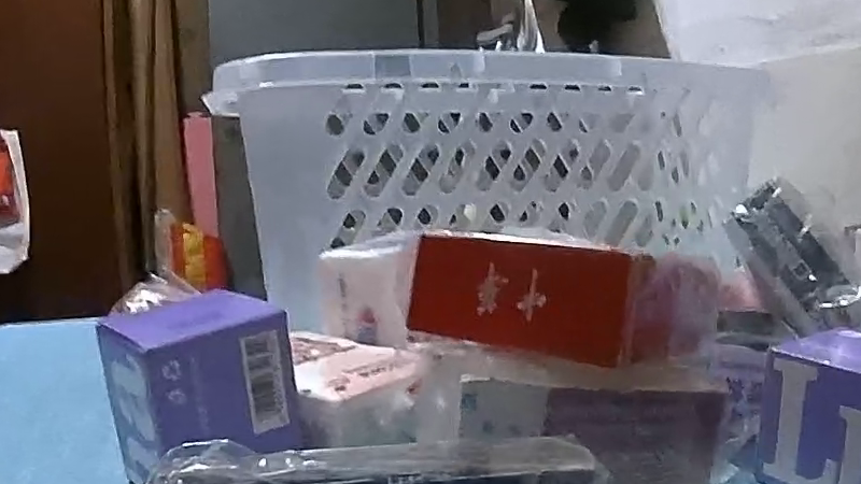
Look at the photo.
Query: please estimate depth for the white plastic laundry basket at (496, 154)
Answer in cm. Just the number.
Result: 35.0
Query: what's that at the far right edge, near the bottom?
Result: a purple box with white letters
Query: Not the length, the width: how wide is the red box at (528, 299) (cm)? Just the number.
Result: 2.4
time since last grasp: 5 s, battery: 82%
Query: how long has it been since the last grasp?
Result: 5 seconds
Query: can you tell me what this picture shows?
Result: a cluttered blue surface with small boxes and plastic-wrapped packages piled in front of a white plastic basket with slotted sides.
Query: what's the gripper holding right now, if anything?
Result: nothing, no gripper in view
